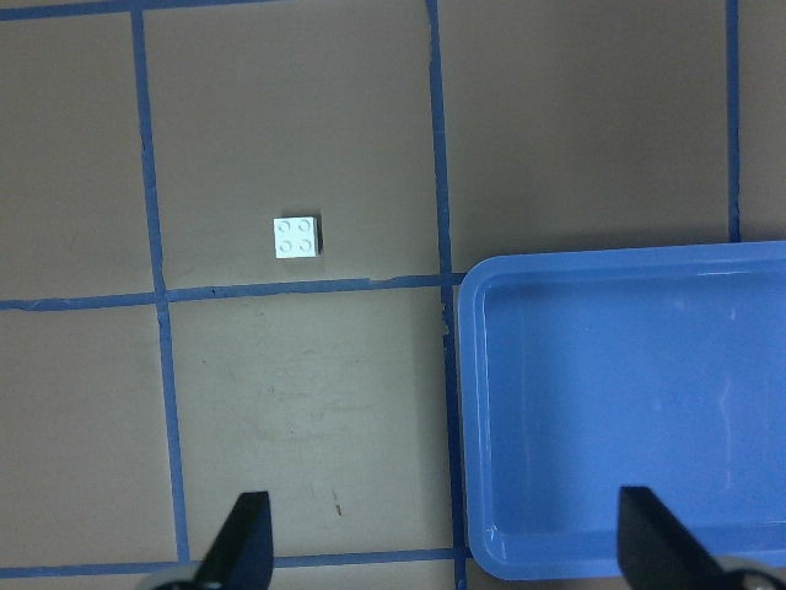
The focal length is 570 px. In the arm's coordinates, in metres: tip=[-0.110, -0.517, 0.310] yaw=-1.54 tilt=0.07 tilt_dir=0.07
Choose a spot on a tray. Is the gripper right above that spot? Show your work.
Tray: pixel (626, 407)
Spot straight below the gripper: (415, 349)
Offset right in the picture ≈ 0.177 m
Offset up in the picture ≈ -0.053 m
Picture right, in the arm's axes = (cos(yaw), sin(yaw)) = (cos(-1.54), sin(-1.54)) = (0.031, -1.000)
Picture up, in the arm's axes = (-sin(yaw), cos(yaw)) = (1.000, 0.031)
Move = offset right × picture right + offset up × picture up = 0.177 × (0.031, -1.000) + (-0.053) × (1.000, 0.031) = (-0.048, -0.179) m
Goal = tip + move = (-0.110, -0.517) + (-0.048, -0.179) = (-0.158, -0.696) m
Length of the move = √((-0.048)² + (-0.179)²) = 0.185 m
Lined up (within 0.02 m)? 0.185 ≥ 0.02, so no
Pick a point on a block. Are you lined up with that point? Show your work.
Block: pixel (297, 236)
Spot straight below the gripper: (415, 349)
Offset right in the picture ≈ -0.097 m
Offset up in the picture ≈ 0.097 m
Picture right, in the arm's axes = (cos(yaw), sin(yaw)) = (cos(-1.54), sin(-1.54)) = (0.031, -1.000)
Picture up, in the arm's axes = (-sin(yaw), cos(yaw)) = (1.000, 0.031)
Move = offset right × picture right + offset up × picture up = -0.097 × (0.031, -1.000) + 0.097 × (1.000, 0.031) = (0.094, 0.100) m
Goal = tip + move = (-0.110, -0.517) + (0.094, 0.100) = (-0.016, -0.417) m
Length of the move = √(0.094² + 0.100²) = 0.137 m
Lined up (within 0.02 m)? 0.137 ≥ 0.02, so no
